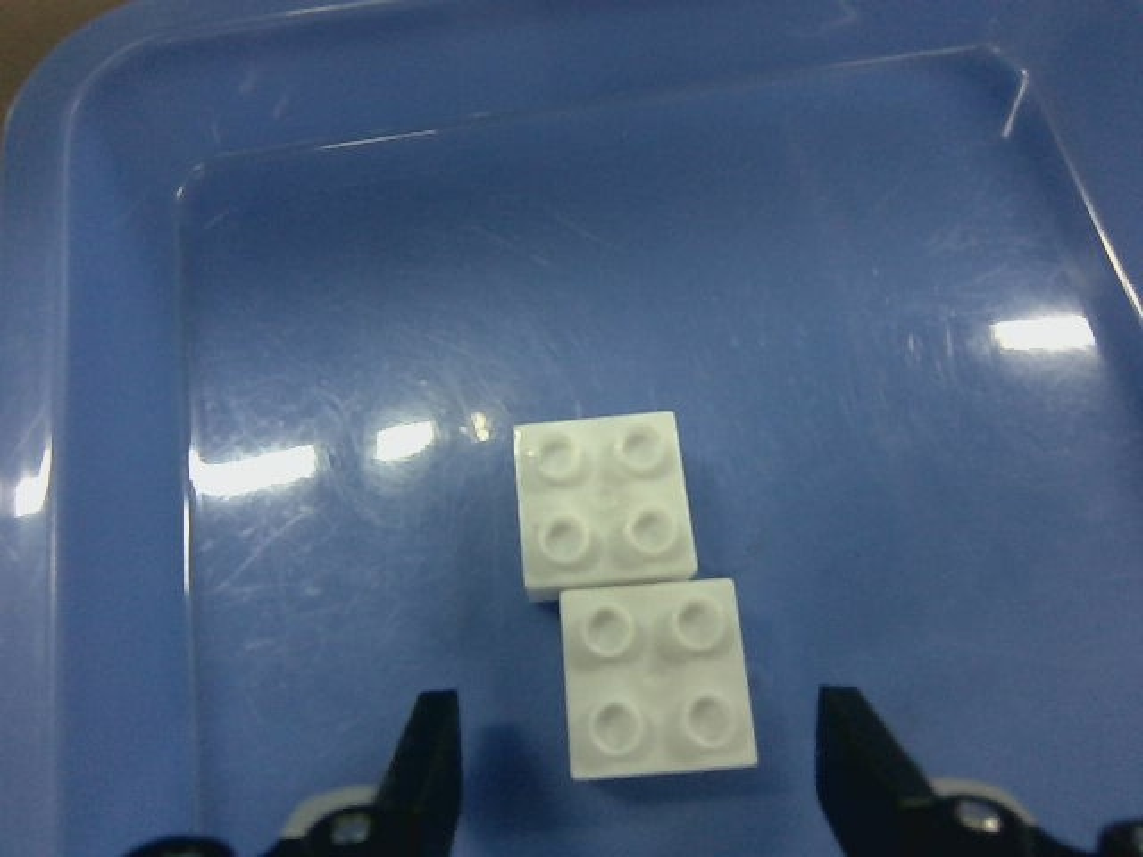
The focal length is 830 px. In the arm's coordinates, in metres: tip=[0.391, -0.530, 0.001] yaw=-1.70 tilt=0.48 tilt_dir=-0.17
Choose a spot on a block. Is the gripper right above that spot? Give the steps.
Block: pixel (656, 688)
Spot straight below the gripper: (638, 733)
Offset right in the picture ≈ 0.001 m
Offset up in the picture ≈ 0.006 m
Picture right, in the arm's axes = (cos(yaw), sin(yaw)) = (cos(-1.70), sin(-1.70)) = (-0.129, -0.992)
Picture up, in the arm's axes = (-sin(yaw), cos(yaw)) = (0.992, -0.129)
Move = offset right × picture right + offset up × picture up = 0.001 × (-0.129, -0.992) + 0.006 × (0.992, -0.129) = (0.006, -0.002) m
Target = tip + move = (0.391, -0.530) + (0.006, -0.002) = (0.397, -0.532) m
Length of the move = √(0.006² + (-0.002)²) = 0.006 m
Lined up (within 0.02 m)? 0.006 < 0.02, so yes
